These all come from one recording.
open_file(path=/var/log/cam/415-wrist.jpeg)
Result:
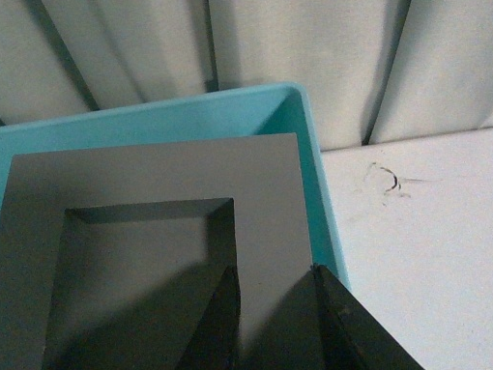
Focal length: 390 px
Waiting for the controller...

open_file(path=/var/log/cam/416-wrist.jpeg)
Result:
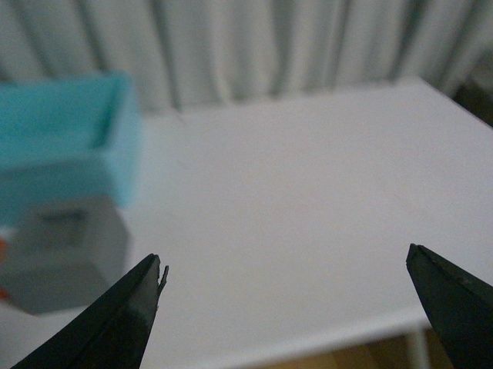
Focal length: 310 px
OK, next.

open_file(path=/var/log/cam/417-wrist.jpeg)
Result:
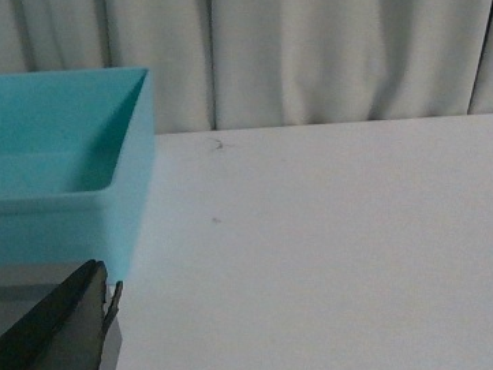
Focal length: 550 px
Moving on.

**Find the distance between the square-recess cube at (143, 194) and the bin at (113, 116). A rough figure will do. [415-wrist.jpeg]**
15 cm

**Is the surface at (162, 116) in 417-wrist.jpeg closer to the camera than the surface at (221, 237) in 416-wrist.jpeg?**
no

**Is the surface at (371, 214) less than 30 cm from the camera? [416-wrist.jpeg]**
no

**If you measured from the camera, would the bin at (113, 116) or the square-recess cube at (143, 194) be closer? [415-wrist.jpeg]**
the square-recess cube

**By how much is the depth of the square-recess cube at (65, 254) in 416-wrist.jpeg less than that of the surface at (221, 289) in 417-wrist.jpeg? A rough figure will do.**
16 cm

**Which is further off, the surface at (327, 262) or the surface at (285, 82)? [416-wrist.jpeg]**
the surface at (285, 82)

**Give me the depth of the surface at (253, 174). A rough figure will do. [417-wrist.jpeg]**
59 cm

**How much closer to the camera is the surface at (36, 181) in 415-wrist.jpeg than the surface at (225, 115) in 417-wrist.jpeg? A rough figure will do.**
56 cm

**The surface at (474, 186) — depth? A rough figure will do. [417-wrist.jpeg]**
55 cm

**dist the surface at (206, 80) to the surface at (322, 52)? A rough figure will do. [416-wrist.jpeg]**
23 cm

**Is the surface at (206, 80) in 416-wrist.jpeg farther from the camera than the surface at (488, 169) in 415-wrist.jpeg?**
yes

